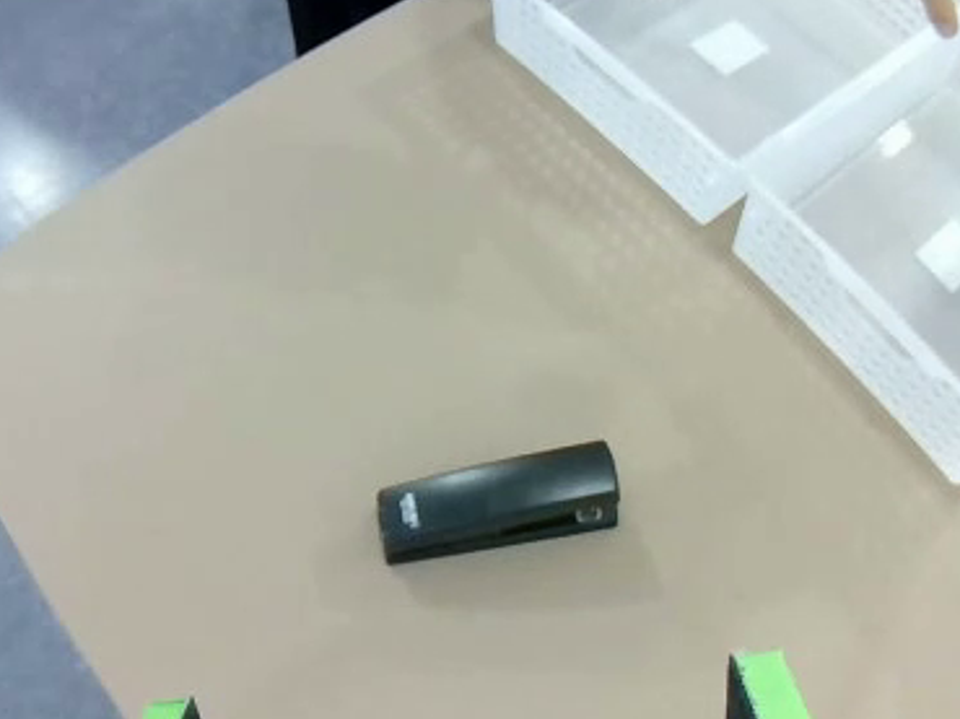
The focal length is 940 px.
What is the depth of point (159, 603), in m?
0.465
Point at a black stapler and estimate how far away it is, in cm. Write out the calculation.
Position in the image: (551, 494)
Endpoints: (379, 523), (616, 482)
Size in pixels = √((616 - 379)² + (523 - 482)²) = 241 px
Physical size ≈ 11.3 cm
Depth = focal length · physical size / size in pixels = 940 · 11.3 / 241 = 44.1 cm
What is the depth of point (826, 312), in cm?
48.6
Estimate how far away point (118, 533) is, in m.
0.479
